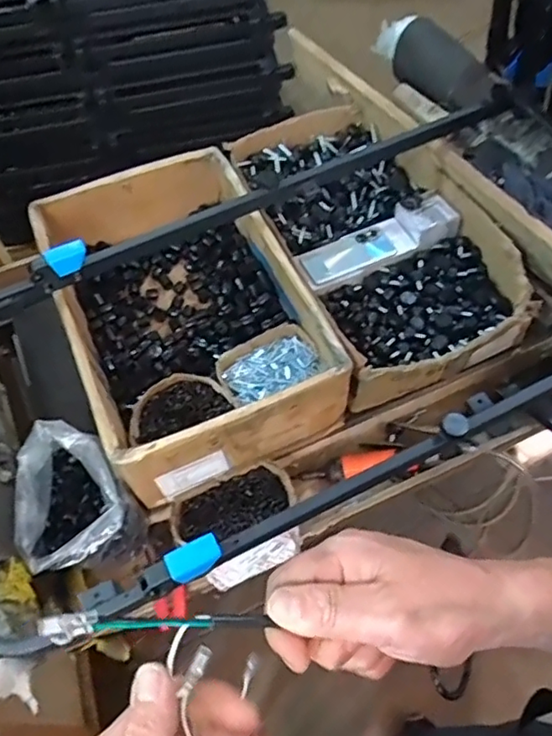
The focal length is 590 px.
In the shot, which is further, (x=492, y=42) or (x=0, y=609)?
(x=492, y=42)

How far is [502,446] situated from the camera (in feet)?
2.97

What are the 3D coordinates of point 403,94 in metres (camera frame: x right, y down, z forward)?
(0.281, -0.606, 1.299)

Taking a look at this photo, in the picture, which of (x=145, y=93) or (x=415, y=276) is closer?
(x=415, y=276)

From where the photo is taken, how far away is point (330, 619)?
31.8cm

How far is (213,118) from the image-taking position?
186.1 centimetres

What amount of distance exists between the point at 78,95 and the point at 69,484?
1192mm

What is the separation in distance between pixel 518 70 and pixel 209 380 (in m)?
0.91

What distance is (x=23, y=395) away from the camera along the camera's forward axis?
1082 mm

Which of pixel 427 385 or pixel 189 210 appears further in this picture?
pixel 189 210

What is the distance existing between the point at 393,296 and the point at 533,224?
248mm

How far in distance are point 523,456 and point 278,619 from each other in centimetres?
140.4

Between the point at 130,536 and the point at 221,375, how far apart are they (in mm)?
276

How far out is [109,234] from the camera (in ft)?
3.61

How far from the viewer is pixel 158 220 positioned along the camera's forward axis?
113.9 centimetres

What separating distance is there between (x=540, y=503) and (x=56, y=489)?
1217mm

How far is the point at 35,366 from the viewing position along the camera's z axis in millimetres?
1093

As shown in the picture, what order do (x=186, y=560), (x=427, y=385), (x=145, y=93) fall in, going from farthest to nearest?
(x=145, y=93) > (x=427, y=385) > (x=186, y=560)

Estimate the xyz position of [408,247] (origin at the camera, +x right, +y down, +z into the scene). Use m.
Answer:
(0.239, -0.218, 1.062)

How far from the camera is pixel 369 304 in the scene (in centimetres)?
99.8

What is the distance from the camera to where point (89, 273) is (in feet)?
3.49

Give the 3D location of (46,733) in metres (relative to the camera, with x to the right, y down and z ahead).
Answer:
(-0.377, 0.601, 0.965)

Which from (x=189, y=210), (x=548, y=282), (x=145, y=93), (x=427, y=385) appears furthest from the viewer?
(x=145, y=93)
